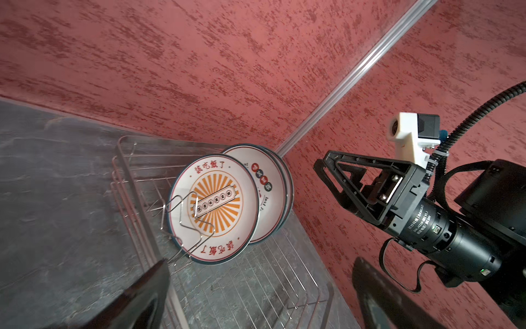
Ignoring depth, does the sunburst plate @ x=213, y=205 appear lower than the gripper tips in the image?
no

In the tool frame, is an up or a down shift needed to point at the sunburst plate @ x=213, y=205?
down

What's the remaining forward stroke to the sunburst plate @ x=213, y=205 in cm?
around 21.1 centimeters

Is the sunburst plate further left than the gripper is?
yes

